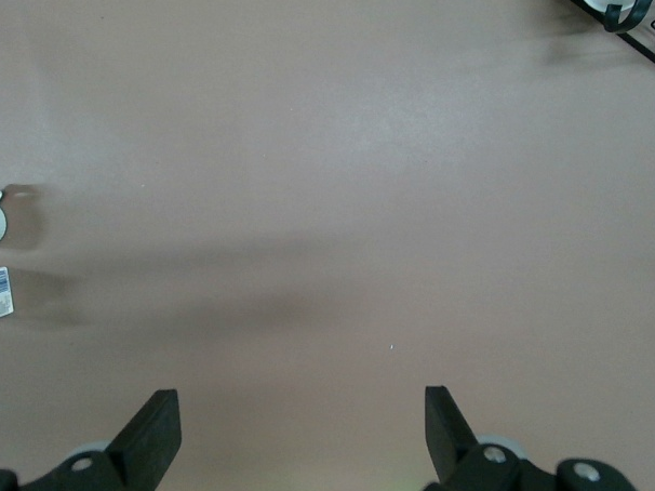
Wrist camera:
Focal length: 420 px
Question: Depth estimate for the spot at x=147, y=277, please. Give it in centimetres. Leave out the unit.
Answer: 62.8

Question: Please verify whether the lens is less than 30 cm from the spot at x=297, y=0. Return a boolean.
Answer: False

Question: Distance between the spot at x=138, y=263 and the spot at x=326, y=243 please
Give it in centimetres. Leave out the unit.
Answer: 28.3

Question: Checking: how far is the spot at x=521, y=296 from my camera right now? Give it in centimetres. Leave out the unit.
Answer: 61.9

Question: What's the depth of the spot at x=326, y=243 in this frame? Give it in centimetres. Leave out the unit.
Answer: 61.3

